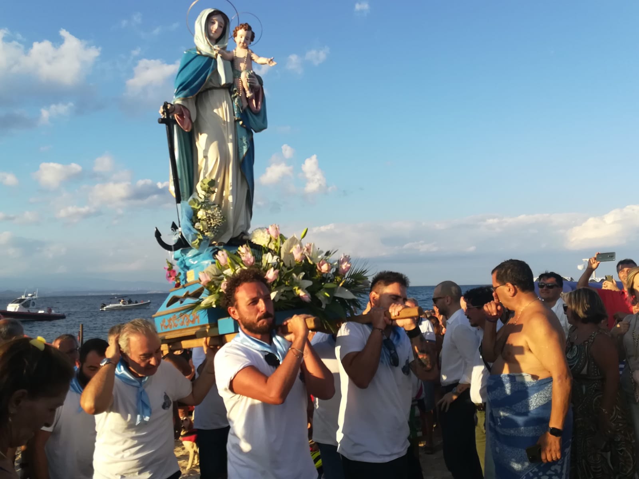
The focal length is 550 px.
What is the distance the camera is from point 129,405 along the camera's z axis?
11.2 feet

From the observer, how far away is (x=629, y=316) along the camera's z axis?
197 inches

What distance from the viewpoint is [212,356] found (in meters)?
3.83

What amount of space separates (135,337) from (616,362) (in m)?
3.77

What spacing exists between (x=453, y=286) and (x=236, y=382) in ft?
11.9

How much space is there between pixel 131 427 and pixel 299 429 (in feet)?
3.70

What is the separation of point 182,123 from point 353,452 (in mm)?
4087

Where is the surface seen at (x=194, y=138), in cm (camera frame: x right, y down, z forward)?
(-146, -118, 639)

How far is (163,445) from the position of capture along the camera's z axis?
3.54 meters

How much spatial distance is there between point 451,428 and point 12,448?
390 cm

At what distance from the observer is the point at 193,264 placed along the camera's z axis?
19.9 feet

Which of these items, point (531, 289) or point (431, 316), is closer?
point (531, 289)

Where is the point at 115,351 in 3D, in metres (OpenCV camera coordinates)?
(-1.26, 0.69, 3.36)

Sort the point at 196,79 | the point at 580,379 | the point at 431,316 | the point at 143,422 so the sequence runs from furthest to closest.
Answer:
the point at 431,316 → the point at 196,79 → the point at 580,379 → the point at 143,422

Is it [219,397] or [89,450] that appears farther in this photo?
[219,397]

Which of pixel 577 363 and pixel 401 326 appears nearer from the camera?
pixel 401 326

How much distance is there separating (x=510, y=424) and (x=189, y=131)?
4585 millimetres

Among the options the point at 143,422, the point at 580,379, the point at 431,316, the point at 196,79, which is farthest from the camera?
the point at 431,316

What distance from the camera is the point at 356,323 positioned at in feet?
12.1

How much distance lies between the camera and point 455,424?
4988 mm

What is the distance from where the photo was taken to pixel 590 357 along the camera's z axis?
14.9 feet

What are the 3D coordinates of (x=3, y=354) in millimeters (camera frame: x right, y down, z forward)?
(-1171, 426, 2027)

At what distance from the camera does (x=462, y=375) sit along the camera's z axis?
4.99 metres
